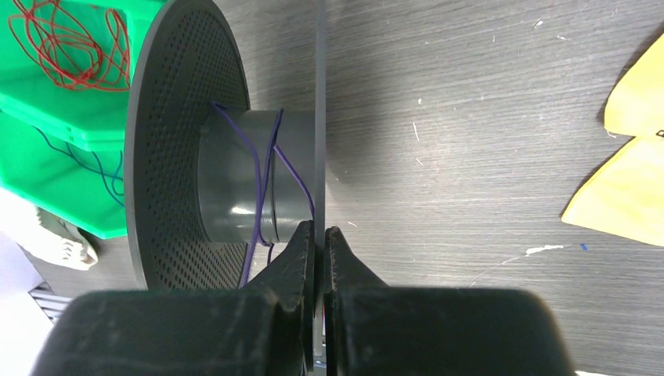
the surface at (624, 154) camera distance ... 9 inches
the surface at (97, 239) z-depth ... 20 inches
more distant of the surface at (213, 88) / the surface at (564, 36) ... The surface at (564, 36)
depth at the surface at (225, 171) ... 7 inches
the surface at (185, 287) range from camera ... 6 inches
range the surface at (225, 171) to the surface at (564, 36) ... 9 inches
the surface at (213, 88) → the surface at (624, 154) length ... 11 inches
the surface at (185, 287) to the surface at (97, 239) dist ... 18 inches
